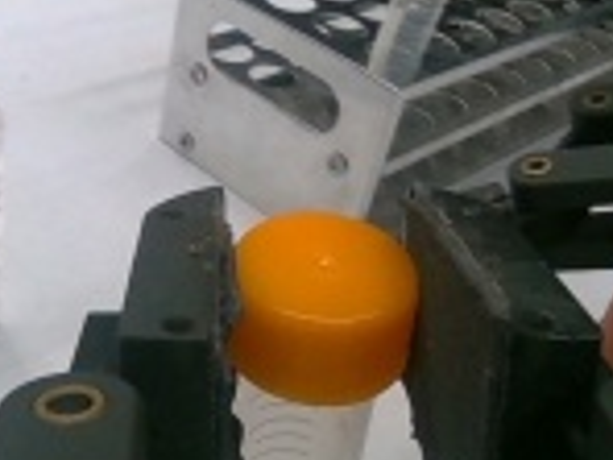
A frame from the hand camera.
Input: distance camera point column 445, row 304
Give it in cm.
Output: 9.6
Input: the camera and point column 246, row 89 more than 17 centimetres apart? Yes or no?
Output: yes
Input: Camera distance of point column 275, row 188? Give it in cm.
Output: 33.8
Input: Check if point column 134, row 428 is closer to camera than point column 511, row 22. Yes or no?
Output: yes
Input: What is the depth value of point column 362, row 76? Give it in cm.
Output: 29.6
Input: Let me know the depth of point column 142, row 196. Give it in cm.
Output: 33.6
